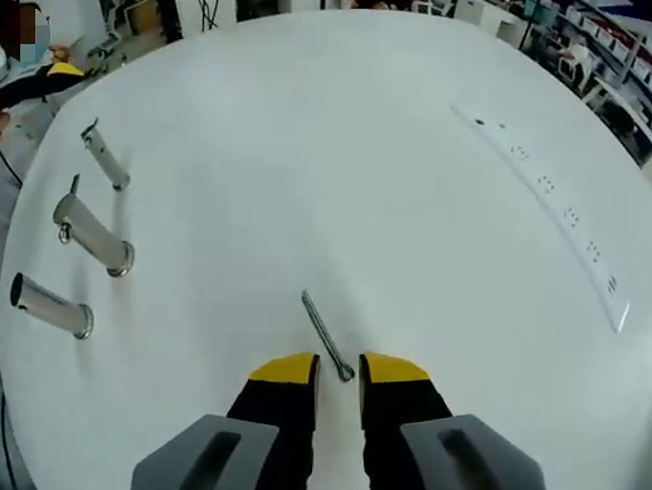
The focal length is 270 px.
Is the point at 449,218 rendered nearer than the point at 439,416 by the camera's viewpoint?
No

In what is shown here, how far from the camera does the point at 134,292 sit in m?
0.136

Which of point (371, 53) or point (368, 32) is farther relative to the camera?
point (368, 32)

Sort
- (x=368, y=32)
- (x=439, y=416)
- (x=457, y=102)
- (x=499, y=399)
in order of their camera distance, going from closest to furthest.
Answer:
(x=439, y=416), (x=499, y=399), (x=457, y=102), (x=368, y=32)

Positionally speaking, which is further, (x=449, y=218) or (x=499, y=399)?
(x=449, y=218)

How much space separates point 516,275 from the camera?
15.1 centimetres

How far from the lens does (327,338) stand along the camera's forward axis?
0.132 meters

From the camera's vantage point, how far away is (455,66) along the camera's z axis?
0.308 metres

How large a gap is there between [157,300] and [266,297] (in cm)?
6.9

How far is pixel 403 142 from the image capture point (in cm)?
20.4

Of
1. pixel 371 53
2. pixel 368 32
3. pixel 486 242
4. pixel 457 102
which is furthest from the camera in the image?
pixel 368 32

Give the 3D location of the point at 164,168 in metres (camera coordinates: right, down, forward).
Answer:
(-0.134, -0.062, 0.184)

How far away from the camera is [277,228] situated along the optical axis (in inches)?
6.35

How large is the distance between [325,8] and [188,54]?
1.554 meters

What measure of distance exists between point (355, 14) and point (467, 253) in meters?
0.580

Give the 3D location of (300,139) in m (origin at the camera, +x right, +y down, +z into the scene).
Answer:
(-0.021, -0.084, 0.200)

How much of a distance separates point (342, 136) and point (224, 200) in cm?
10.7

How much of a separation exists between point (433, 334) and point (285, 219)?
112mm

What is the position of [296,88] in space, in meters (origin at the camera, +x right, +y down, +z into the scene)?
(-0.031, -0.160, 0.240)

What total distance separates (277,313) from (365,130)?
0.162 metres

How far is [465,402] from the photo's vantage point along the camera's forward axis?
115 millimetres

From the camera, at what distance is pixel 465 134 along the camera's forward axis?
0.218 meters

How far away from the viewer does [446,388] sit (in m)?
0.119
